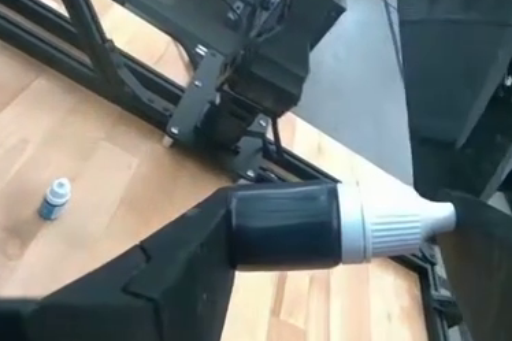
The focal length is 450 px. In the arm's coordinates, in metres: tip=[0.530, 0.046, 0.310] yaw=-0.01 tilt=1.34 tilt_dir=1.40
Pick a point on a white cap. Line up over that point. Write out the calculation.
White cap: at (389, 218)
Going straight down, the gripper lands: below the picture
Gap right in the picture ~ 0.002 m
Gap up in the picture ~ -0.013 m (as if seen from straight overhead; perspective puts the point's pixel above the landing spot)
Picture right, in the arm's axes = (cos(yaw), sin(yaw)) = (cos(-0.01), sin(-0.01)) = (1.000, -0.010)
Picture up, in the arm's axes = (-sin(yaw), cos(yaw)) = (0.010, 1.000)
Move = gap right * picture right + gap up * picture up = 0.002 * (1.000, -0.010) + (-0.013) * (0.010, 1.000) = (0.002, -0.013) m
New position = tip + move = (0.530, 0.046) + (0.002, -0.013) = (0.532, 0.033) m
Distance to move = sqrt(0.002**2 + (-0.013)**2) = 0.013 m
Lined up to begin with (within 0.02 m)? 0.013 < 0.02, so yes
